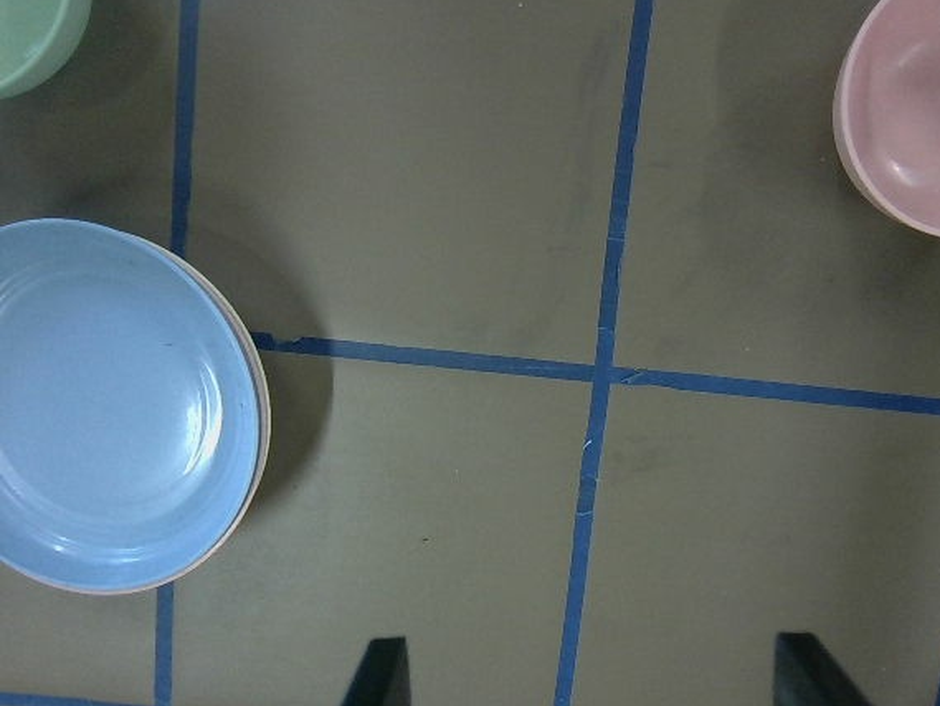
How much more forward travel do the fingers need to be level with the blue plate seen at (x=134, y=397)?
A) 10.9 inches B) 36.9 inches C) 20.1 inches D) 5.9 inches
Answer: A)
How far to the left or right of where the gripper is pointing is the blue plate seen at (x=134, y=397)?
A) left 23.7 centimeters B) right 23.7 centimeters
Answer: A)
